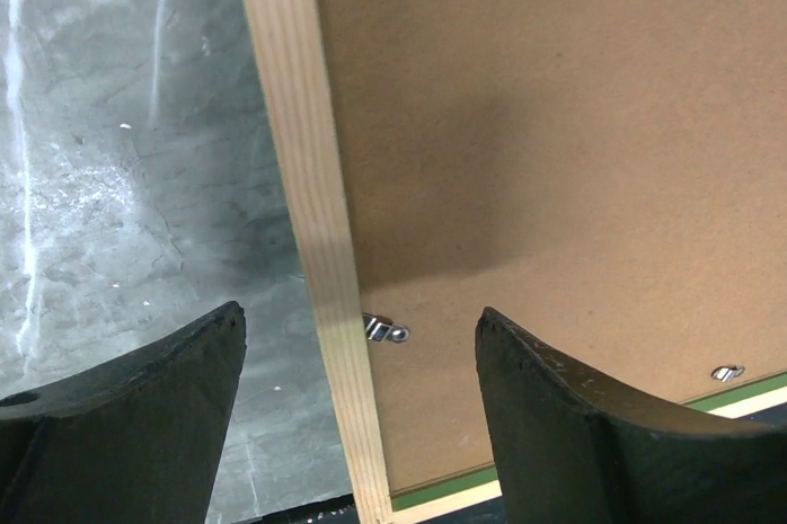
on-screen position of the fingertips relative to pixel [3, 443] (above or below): Above.
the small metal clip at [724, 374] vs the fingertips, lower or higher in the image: Lower.
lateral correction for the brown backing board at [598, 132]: Right.
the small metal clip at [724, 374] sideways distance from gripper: Right by 192 mm.
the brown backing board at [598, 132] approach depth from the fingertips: 56 mm.
